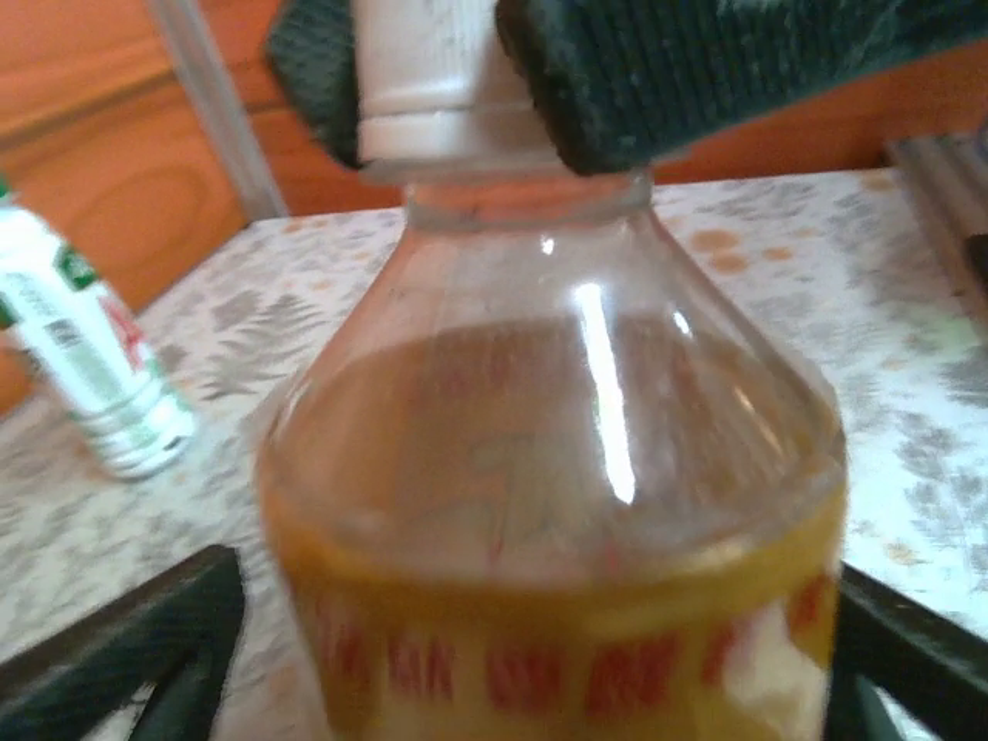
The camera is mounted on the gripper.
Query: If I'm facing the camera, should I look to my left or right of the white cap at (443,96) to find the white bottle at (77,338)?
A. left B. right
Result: B. right
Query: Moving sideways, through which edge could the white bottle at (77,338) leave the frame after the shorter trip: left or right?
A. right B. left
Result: B. left
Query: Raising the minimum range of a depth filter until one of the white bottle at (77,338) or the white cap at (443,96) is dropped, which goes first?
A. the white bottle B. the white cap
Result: B. the white cap
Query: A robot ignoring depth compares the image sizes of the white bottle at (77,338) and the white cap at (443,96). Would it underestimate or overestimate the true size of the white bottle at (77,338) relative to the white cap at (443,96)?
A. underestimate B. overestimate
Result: A. underestimate
